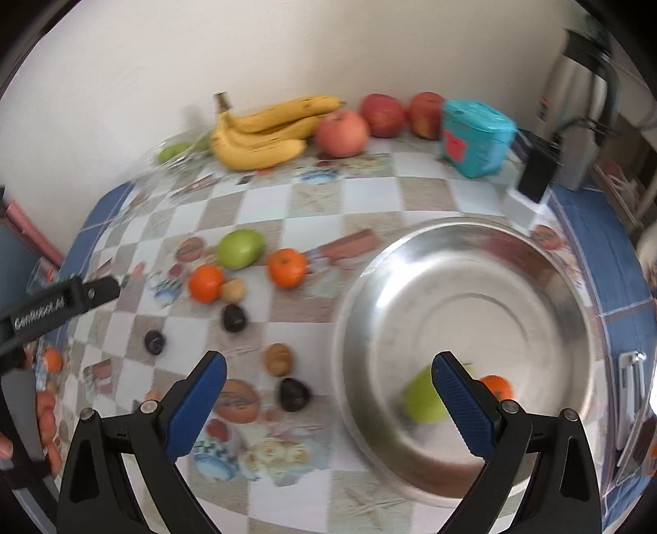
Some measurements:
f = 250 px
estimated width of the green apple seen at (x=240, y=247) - 52 millimeters
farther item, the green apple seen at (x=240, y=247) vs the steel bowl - the green apple
